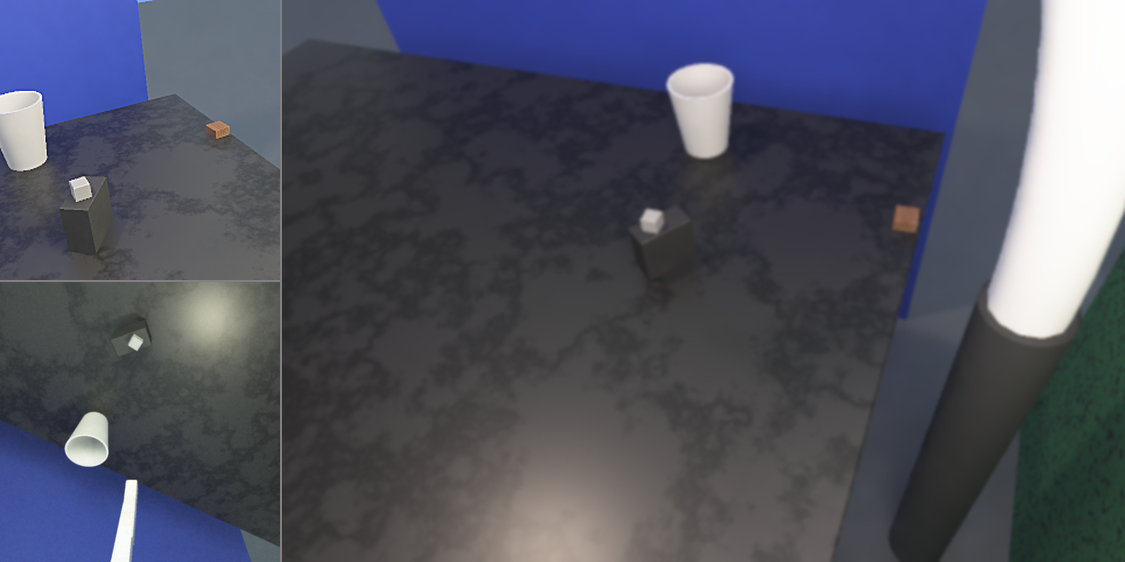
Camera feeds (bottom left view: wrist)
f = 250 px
[request] Teleop check — nudging the hand 800 mm forward, would it still be short of the cup? Reply YES or NO.
[reply] NO.
[request] Looking at this wrist-camera photo, should the end effector go up or down to be pointed right at the box at 126,335?
[reply] Up.
[request] from the fingertips, is the block at 135,342 under 120 mm away
Reply YES or NO.
[reply] NO.
[request] is the cup more right than the gripper fingers
Reply YES or NO.
[reply] NO.
[request] My fingers vs the box at 126,335: how far apart, left to right? A rough figure will do.
[reply] 75 mm left.
[request] How far in front of the tool tip does the box at 126,335 sit along the gripper's axis, ignoring sideways offset? A rough figure will do.
[reply] 308 mm.
